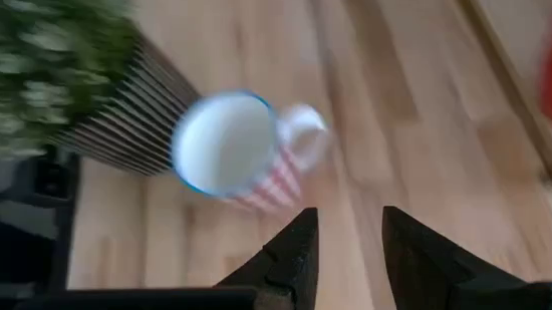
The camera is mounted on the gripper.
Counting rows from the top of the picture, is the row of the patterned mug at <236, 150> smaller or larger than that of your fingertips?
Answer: Smaller
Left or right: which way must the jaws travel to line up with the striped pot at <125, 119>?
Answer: Left
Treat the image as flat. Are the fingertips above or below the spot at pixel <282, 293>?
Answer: Above
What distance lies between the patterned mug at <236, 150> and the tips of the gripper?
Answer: 0.189 m
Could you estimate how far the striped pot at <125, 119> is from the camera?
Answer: 0.283 m
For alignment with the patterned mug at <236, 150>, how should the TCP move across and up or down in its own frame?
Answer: Left by 0.084 m, down by 0.030 m
